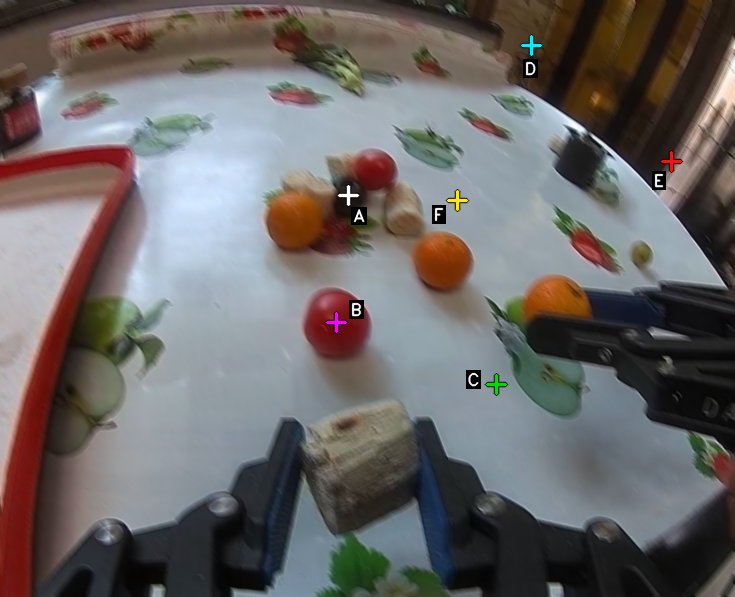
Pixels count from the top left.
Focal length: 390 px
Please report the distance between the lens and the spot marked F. The camera is 32.9 cm from the spot marked F.
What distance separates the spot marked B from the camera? About 17.7 cm from the camera.
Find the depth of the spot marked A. About 26.0 cm from the camera.
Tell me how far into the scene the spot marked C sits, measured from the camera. Approximately 20.5 cm.
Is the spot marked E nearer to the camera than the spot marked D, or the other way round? The spot marked D, by the look of it.
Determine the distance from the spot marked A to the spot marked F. They're about 11.6 cm apart.
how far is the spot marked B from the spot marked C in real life Close to 9.7 cm.
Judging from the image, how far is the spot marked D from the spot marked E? I get 140.2 cm.
